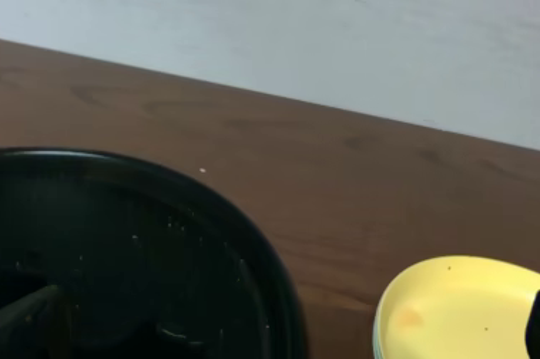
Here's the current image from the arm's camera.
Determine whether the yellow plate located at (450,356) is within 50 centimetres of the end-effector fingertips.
Yes.
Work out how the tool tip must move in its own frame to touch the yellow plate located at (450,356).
9.9 centimetres to the right, 16.3 centimetres down, 14.3 centimetres forward.
